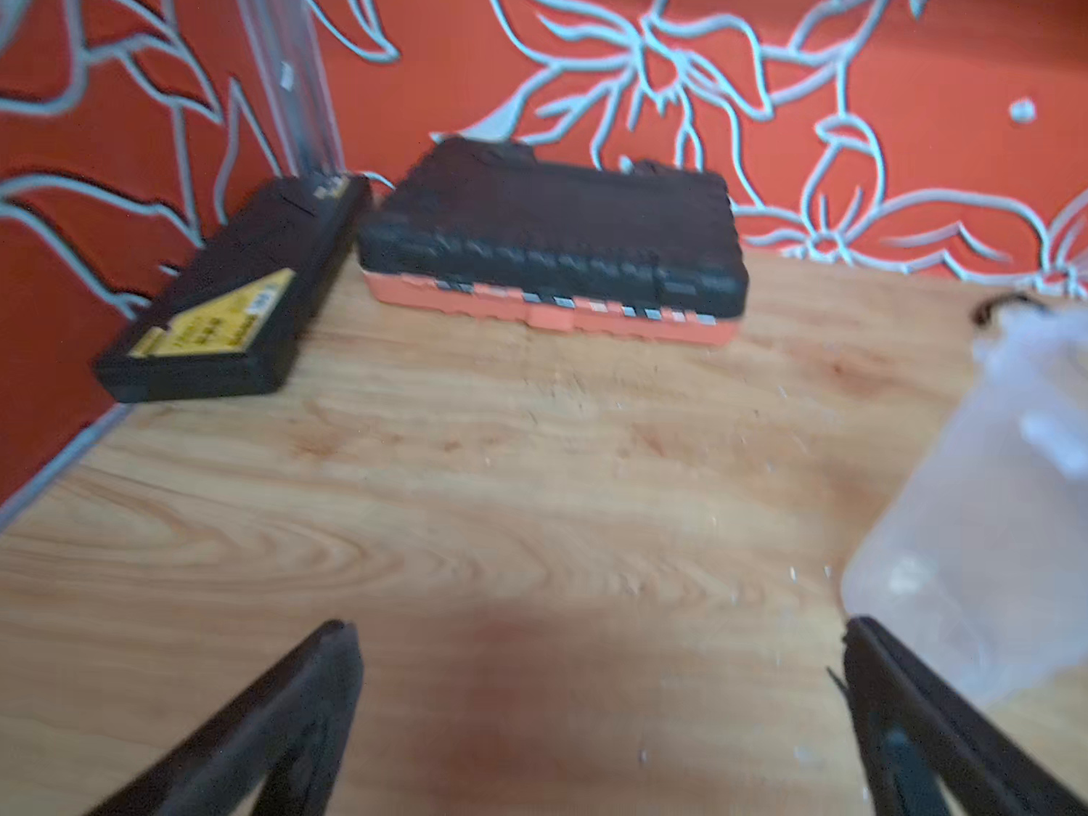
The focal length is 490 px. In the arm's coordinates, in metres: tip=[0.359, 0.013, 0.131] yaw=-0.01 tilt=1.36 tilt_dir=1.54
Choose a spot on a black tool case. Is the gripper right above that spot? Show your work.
Black tool case: at (210, 342)
Where the gripper would land: (571, 801)
Offset right in the image ≈ -0.212 m
Offset up in the image ≈ 0.178 m
Image right, in the arm's axes = (cos(yaw), sin(yaw)) = (cos(-0.01), sin(-0.01)) = (1.000, -0.010)
Image up, in the arm's axes = (-sin(yaw), cos(yaw)) = (0.010, 1.000)
Move = offset right × image right + offset up × image up = -0.212 × (1.000, -0.010) + 0.178 × (0.010, 1.000) = (-0.210, 0.180) m
Goal = tip + move = (0.359, 0.013) + (-0.210, 0.180) = (0.149, 0.193) m
Distance to move = √((-0.210)² + 0.180²) = 0.277 m
Lined up (within 0.02 m)? 0.277 ≥ 0.02, so no
